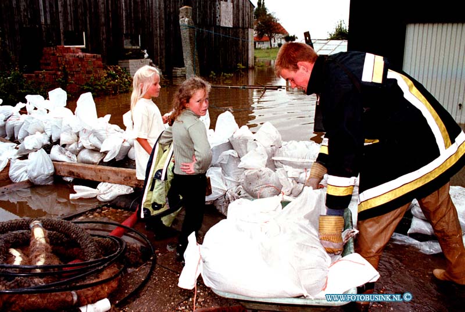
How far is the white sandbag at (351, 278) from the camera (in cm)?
197.4
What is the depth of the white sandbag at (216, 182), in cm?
411.3
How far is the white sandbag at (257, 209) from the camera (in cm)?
252.3
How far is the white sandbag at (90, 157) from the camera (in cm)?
522.3
